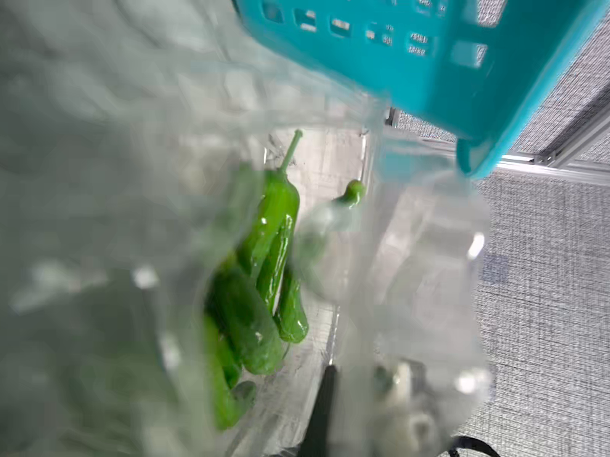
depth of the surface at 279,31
111 mm
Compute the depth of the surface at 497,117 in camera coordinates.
91 mm
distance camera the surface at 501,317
509 mm
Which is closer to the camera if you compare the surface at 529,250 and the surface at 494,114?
The surface at 494,114
